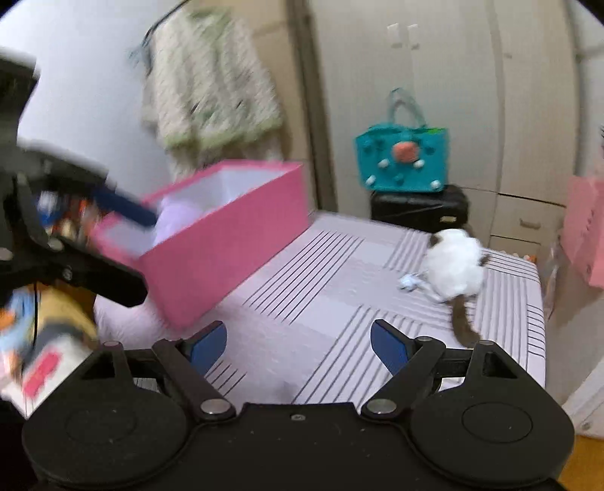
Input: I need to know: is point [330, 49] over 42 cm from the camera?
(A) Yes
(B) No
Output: A
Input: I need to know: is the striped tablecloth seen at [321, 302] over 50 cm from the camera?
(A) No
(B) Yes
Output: A
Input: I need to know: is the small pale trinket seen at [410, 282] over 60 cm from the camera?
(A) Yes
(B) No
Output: B
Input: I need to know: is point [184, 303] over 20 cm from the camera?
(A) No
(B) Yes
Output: B
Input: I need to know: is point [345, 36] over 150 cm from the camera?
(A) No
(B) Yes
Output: A
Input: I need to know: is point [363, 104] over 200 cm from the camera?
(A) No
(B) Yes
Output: A
